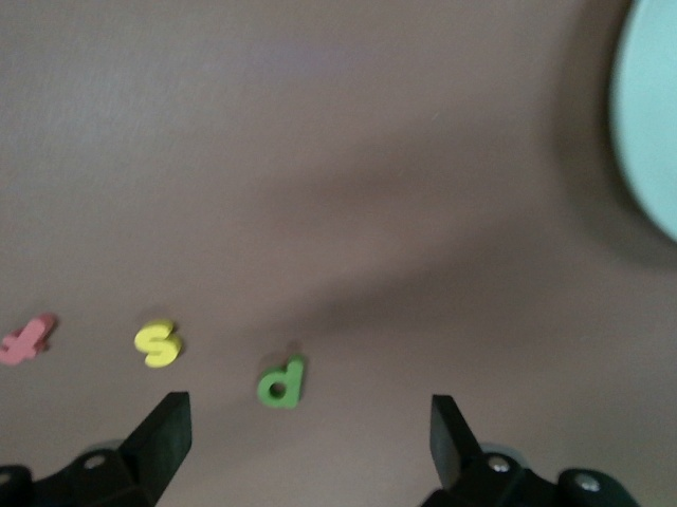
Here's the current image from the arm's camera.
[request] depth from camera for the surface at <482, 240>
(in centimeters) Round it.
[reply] 23 cm
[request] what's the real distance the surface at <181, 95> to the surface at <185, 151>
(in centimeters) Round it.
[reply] 3 cm
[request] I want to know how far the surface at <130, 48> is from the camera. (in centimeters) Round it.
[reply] 19 cm
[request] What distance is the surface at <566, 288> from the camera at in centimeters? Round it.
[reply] 24 cm
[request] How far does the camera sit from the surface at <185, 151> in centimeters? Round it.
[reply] 21 cm
